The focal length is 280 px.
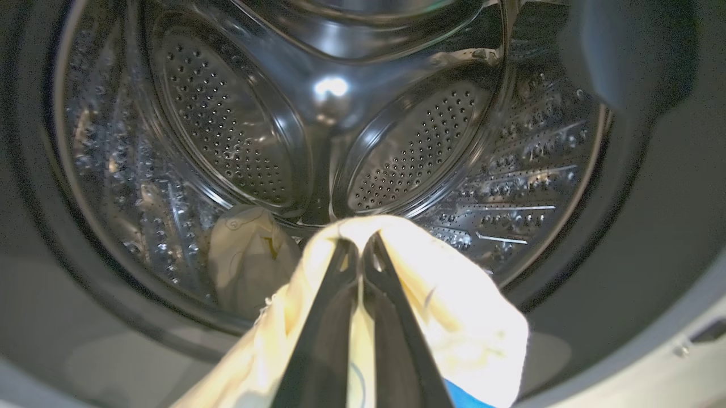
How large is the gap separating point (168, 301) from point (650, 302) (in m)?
0.301

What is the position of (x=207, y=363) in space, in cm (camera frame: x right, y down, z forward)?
(-11.7, 12.6, 20.5)

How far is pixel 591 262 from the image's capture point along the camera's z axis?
0.158 m

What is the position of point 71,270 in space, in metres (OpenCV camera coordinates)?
(-0.167, 0.042, 0.151)

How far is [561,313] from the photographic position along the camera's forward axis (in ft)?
0.554

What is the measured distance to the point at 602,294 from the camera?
0.488ft

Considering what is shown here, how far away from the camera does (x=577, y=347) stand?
0.155m

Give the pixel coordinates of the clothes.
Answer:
(454, 294)

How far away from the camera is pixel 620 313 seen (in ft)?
0.454

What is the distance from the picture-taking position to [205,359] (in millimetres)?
206

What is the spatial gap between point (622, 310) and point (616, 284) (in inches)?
0.51

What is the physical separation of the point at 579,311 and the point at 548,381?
4.7 centimetres

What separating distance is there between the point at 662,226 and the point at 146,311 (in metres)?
0.309

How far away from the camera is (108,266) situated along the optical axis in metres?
0.180

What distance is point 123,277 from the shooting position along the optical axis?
0.623 ft
